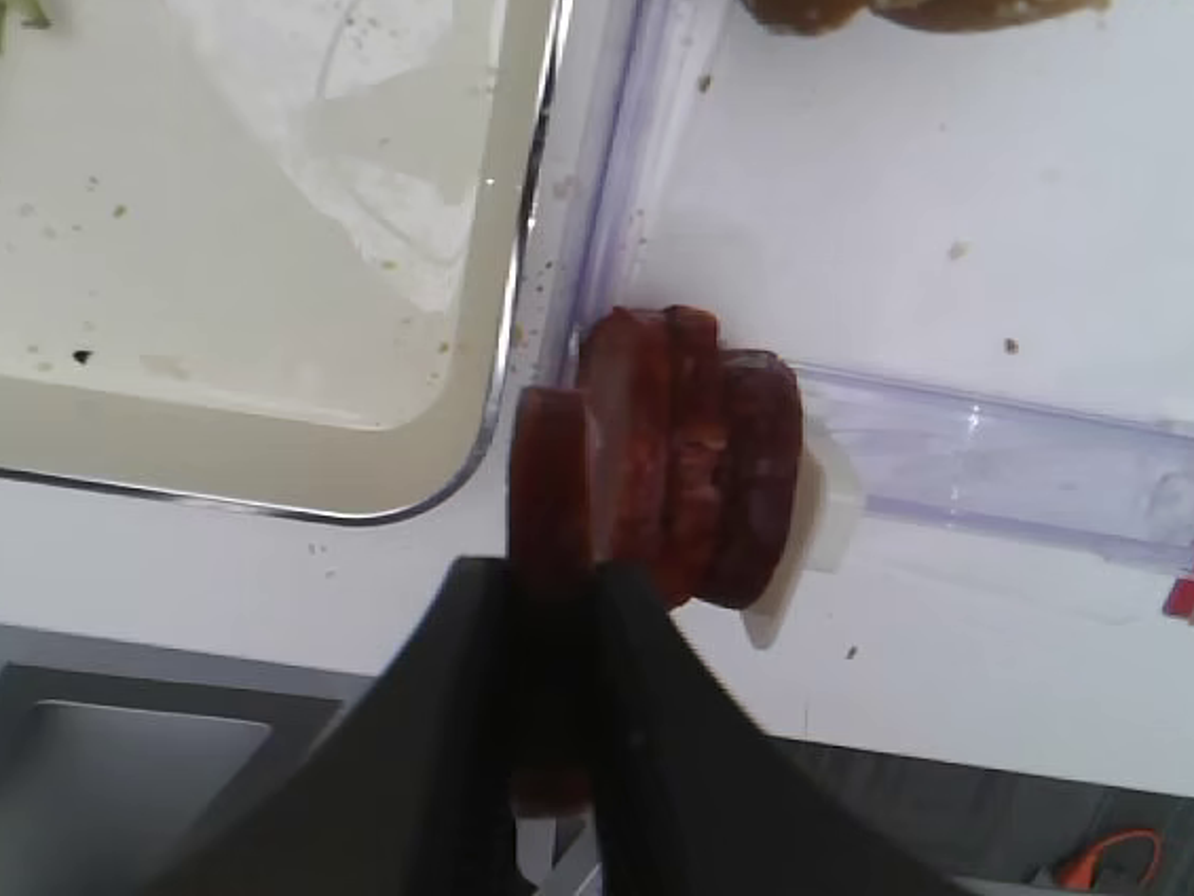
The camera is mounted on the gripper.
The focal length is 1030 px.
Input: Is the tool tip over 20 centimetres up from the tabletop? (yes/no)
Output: no
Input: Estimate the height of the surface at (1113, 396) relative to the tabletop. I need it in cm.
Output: 0.0
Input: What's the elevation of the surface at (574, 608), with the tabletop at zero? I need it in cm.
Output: 12.6
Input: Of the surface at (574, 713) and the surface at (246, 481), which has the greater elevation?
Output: surface at (574, 713)
